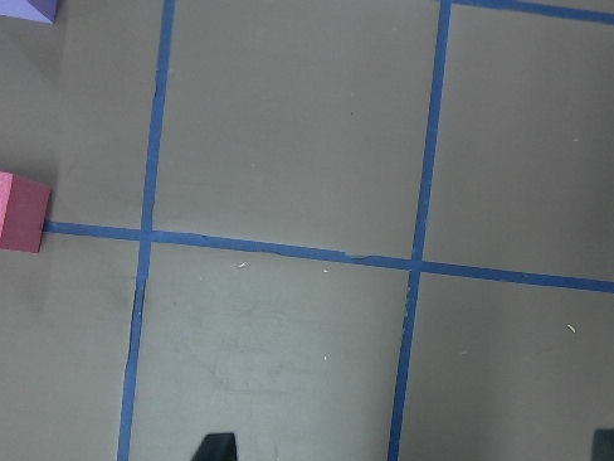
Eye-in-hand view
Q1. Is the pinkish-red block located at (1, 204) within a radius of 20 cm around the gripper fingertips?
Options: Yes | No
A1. No

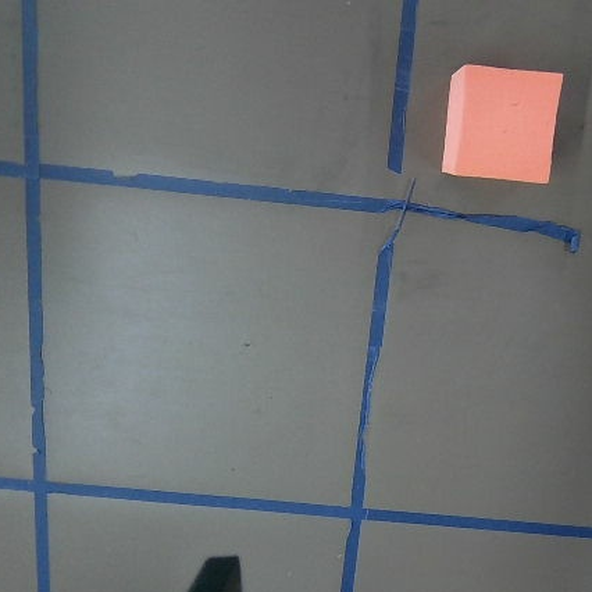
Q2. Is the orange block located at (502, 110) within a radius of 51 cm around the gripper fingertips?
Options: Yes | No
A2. Yes

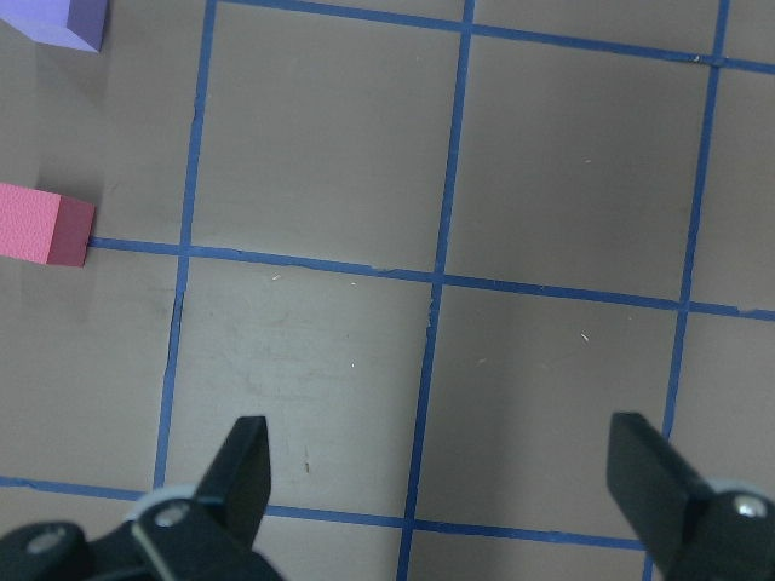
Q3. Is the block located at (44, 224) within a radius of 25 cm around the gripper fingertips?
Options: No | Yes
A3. No

